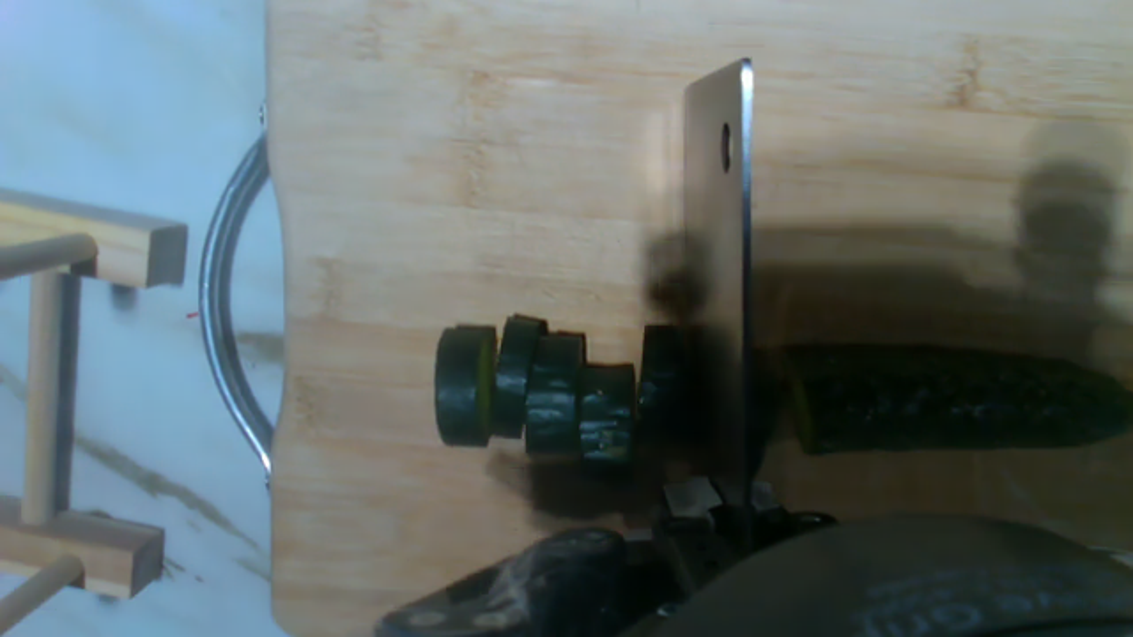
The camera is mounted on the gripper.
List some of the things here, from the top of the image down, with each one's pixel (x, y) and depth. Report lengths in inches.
wooden cutting board: [956, 172], 9.3 in
wooden rack: [57, 243], 9.4 in
green cucumber: [521, 333], 9.3 in
green cucumber: [466, 356], 9.0 in
green cucumber: [558, 361], 9.1 in
green cucumber: [608, 393], 8.9 in
green cucumber: [843, 397], 8.8 in

